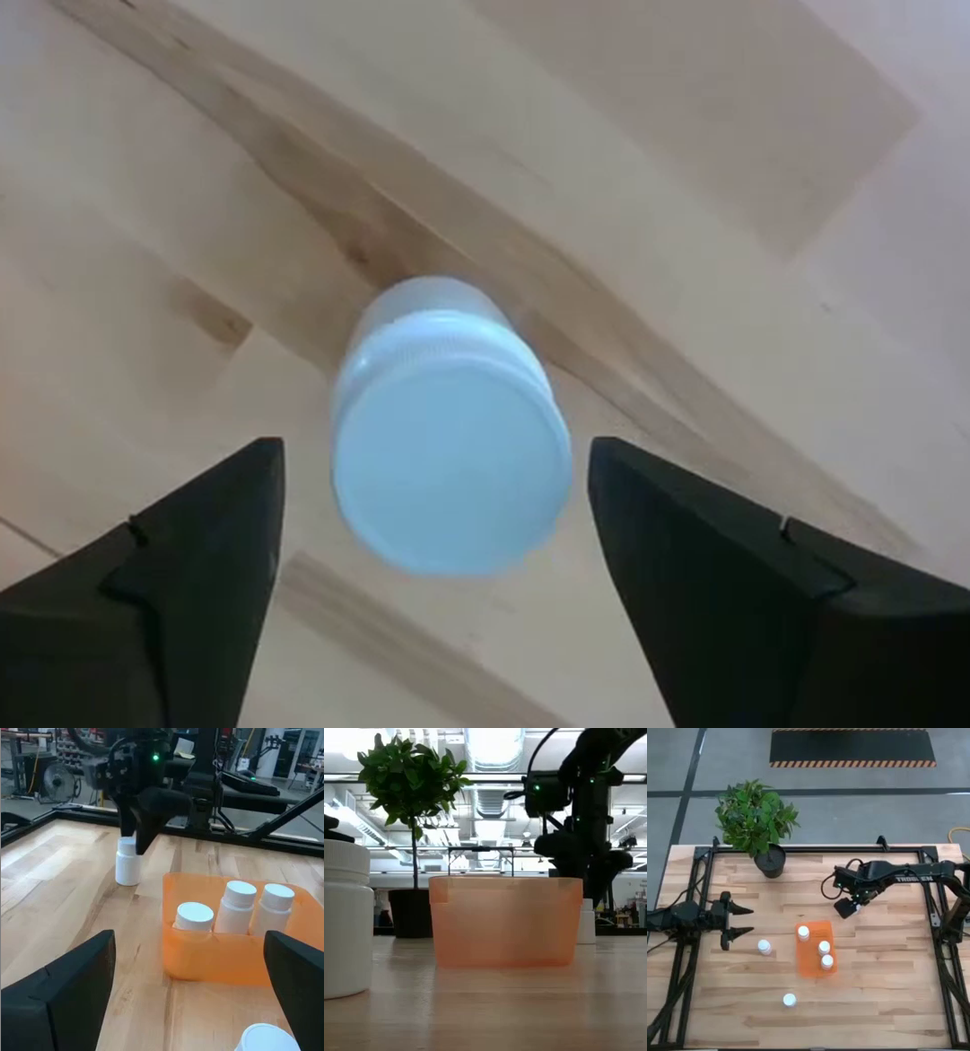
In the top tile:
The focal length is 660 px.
1. For alignment with the bottle located at (451, 429), how much vertical motion in the tool frame does the gripper need? [centimeters] No need to be exact. Leave out the unit. Use signs: + is up.
1
